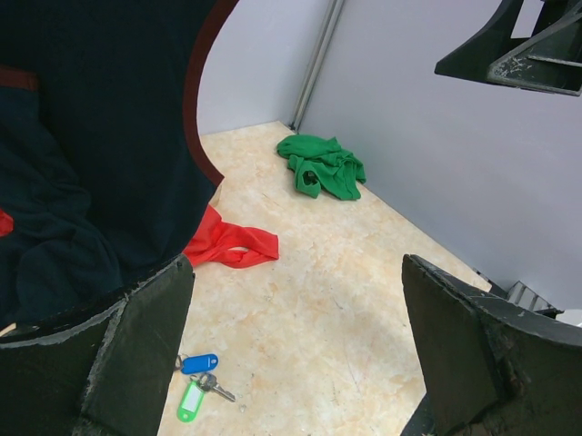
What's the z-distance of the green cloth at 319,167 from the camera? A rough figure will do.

33 inches

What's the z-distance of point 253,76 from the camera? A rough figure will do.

34 inches

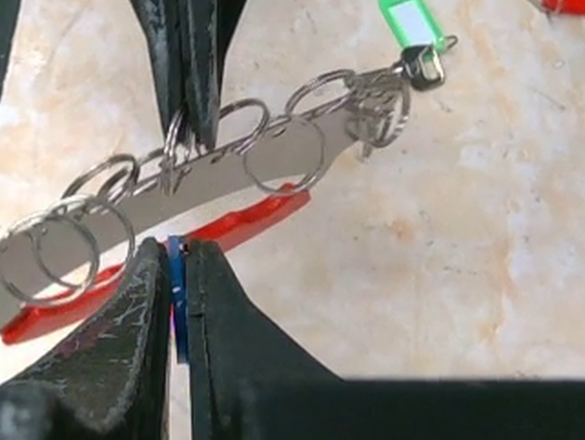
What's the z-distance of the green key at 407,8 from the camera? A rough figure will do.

15 inches

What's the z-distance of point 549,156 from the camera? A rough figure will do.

15 inches

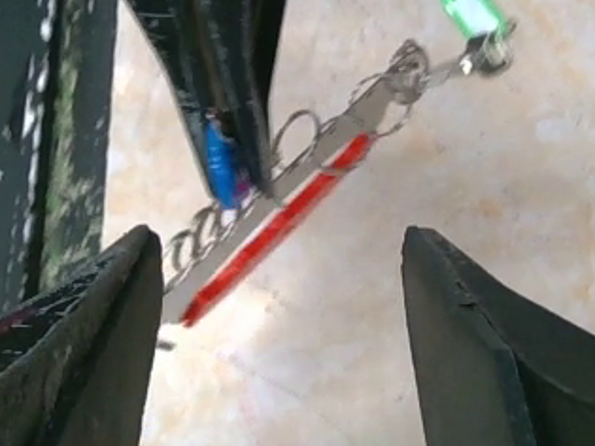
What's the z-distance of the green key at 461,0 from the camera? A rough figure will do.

16 inches

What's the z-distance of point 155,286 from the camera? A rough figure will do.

6 inches

